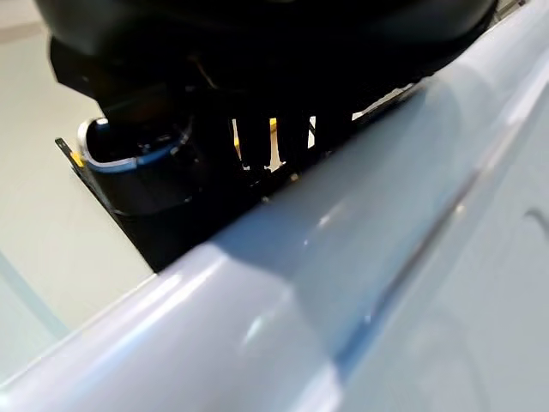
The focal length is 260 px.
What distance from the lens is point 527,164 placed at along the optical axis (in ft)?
0.369

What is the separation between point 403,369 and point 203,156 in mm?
85

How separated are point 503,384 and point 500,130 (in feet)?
0.314

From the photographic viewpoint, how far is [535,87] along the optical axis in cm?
12.9

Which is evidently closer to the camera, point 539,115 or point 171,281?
point 171,281

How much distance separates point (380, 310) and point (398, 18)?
0.073 meters

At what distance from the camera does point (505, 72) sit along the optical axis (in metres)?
0.137

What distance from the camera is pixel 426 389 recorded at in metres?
0.078

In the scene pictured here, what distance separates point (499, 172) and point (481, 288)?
4.9cm

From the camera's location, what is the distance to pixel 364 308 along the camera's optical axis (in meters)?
0.078

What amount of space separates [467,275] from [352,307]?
51mm

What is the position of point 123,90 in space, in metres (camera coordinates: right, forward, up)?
(-0.032, 0.056, 0.027)

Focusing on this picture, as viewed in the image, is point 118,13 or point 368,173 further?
point 368,173

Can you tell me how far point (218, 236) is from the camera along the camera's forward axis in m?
0.068

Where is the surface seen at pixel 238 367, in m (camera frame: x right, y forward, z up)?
(-0.009, 0.065, -0.038)

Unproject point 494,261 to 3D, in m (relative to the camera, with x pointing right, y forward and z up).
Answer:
(0.085, 0.100, -0.018)

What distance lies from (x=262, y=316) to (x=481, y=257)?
0.088m

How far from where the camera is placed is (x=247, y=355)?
6.7 centimetres

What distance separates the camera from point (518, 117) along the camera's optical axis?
4.64 inches

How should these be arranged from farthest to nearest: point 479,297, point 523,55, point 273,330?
point 523,55
point 479,297
point 273,330

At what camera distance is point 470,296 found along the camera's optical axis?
0.093m

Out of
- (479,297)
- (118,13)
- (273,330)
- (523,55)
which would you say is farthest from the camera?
(523,55)
